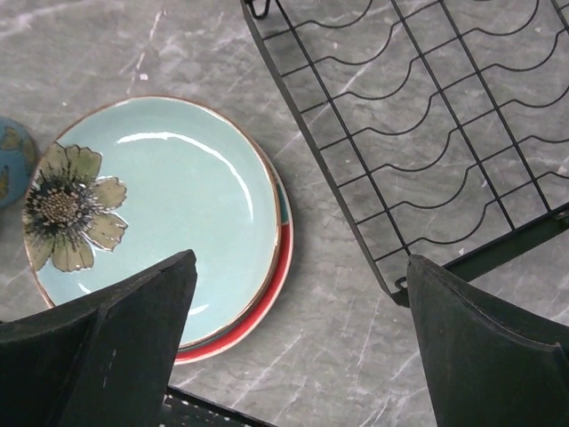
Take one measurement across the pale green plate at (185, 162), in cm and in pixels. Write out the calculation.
True size ~ 19.6 cm
Edge pixels: (37, 175), (276, 255)
Apparent size = sqrt((276 - 37)**2 + (255 - 175)**2) = 252 px
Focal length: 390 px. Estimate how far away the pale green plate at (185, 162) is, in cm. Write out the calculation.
Depth = focal length * true size / apparent size = 390 * 19.6 / 252 = 30.3 cm
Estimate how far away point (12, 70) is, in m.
0.35
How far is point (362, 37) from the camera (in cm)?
35.7
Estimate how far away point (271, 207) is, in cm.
30.1
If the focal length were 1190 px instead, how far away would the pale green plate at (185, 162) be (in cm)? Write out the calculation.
Depth = focal length * true size / apparent size = 1190 * 19.6 / 252 = 92.6 cm
